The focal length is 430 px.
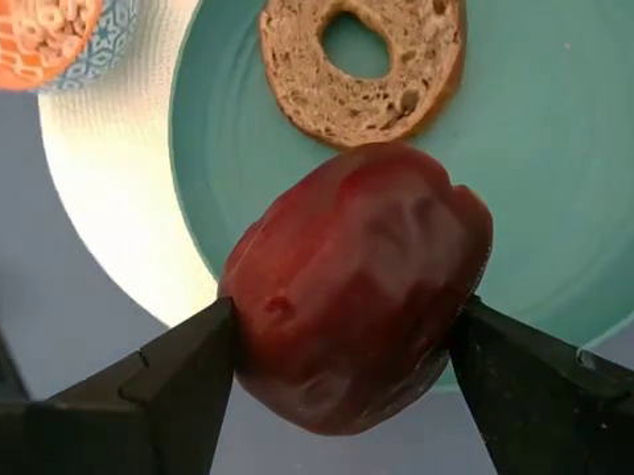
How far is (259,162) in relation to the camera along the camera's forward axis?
0.25 m

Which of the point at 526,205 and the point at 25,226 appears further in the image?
the point at 25,226

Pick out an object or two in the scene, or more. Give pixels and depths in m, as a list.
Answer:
- dark red pepper (357, 285): 0.089 m

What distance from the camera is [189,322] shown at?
0.282 feet

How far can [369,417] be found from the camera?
0.10m

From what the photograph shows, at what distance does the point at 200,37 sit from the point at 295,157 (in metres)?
0.08

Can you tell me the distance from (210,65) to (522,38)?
160mm

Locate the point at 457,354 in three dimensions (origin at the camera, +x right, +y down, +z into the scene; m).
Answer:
(0.032, 0.027, 0.099)

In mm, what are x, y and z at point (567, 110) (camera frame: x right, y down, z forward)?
(121, -62, 211)

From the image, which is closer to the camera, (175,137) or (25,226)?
(175,137)

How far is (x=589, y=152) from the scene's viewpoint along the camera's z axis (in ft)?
0.69

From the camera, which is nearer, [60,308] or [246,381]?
[246,381]

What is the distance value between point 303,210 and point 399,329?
3.5 centimetres

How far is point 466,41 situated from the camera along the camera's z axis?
20.3 cm

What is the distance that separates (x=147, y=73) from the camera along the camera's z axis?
27.1cm

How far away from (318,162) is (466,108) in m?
0.08

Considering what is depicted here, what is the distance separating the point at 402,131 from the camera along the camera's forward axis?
0.667ft

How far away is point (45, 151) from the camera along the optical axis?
0.975ft
